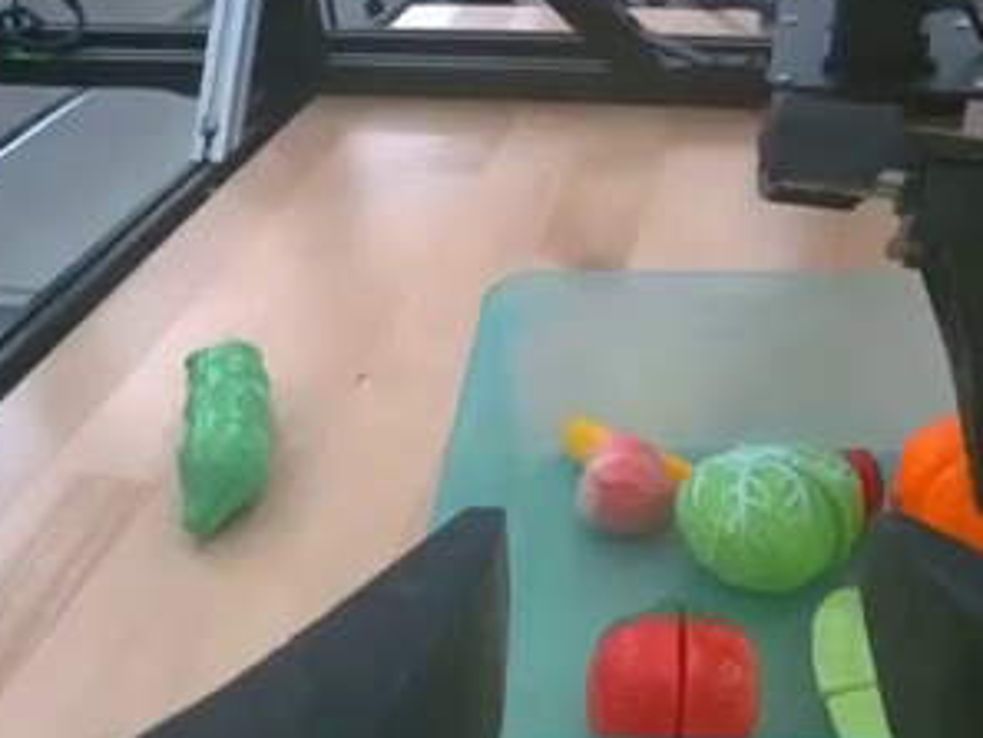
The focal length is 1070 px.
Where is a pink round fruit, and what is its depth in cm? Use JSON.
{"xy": [627, 481], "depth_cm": 33.7}
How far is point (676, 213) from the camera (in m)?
0.532
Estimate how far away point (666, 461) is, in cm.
35.0
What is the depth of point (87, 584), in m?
0.341
